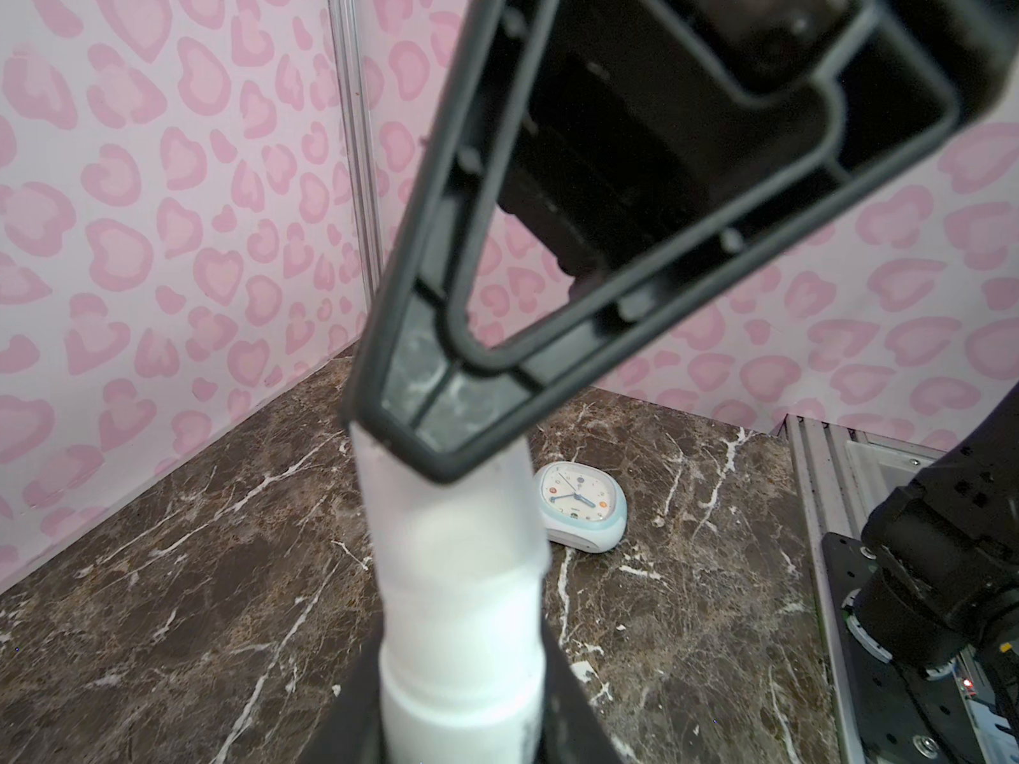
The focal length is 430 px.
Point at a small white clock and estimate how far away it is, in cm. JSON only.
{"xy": [583, 502], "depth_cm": 44.9}
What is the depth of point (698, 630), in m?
0.382
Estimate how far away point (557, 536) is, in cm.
44.3
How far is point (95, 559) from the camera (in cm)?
44.7
